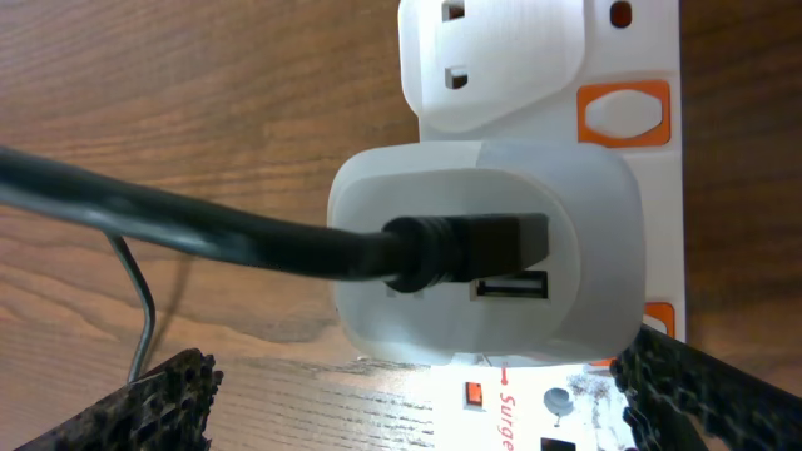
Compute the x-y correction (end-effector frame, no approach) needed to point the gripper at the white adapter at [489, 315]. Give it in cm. Right 1.8 centimeters; up 2.3 centimeters.
